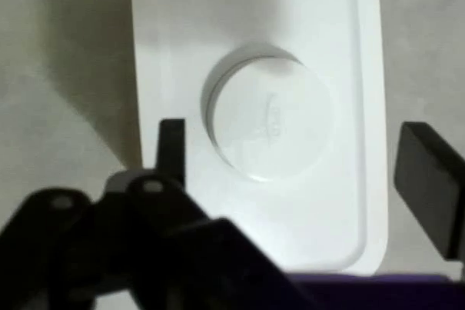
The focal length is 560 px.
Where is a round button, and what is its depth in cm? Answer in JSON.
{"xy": [271, 110], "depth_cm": 23.1}
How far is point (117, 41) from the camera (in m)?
0.38
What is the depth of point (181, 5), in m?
0.23
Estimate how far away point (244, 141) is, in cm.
23.1
